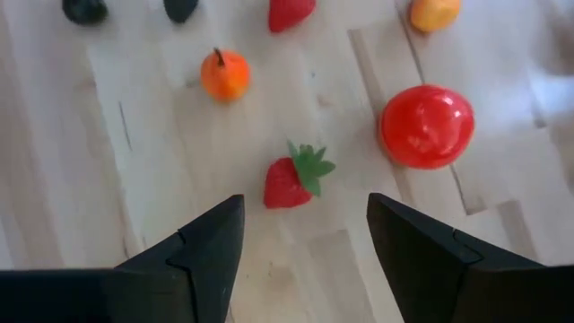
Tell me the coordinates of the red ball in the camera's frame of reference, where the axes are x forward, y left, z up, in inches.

(6.7, -3.2, 1.0)

